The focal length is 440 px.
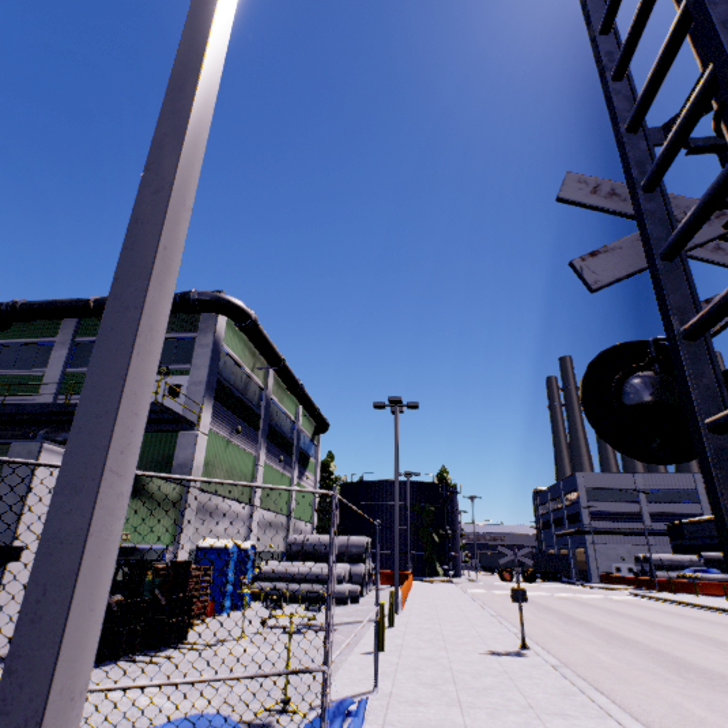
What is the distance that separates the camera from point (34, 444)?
1142cm

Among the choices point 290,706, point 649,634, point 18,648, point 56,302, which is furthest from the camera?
point 56,302

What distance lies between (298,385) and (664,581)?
42320mm

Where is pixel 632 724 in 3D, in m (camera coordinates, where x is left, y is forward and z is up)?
(-4.29, 6.87, -5.81)

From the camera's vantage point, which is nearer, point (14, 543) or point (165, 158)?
point (165, 158)

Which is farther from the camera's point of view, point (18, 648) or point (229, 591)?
point (229, 591)

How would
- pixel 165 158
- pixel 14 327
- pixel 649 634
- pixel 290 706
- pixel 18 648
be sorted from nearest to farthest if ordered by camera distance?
1. pixel 18 648
2. pixel 165 158
3. pixel 290 706
4. pixel 649 634
5. pixel 14 327

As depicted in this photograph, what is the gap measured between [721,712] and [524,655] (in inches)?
169

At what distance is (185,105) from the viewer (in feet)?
7.25

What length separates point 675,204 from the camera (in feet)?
9.16

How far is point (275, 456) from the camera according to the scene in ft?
101

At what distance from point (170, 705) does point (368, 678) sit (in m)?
3.87

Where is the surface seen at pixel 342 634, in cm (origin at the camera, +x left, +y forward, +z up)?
(77, 1442, -925)

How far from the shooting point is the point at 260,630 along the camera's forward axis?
14562 mm

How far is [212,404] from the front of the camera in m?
21.6

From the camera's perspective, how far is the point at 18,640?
1274 mm

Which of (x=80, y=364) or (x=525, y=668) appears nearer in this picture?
(x=525, y=668)

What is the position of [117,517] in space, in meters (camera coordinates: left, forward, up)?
(0.89, 1.52, -0.56)

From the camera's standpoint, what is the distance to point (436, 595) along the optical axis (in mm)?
29123

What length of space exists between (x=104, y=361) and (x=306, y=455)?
1532 inches

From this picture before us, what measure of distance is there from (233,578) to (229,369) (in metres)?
10.7

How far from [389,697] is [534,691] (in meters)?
3.00

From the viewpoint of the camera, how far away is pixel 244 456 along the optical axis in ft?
82.9
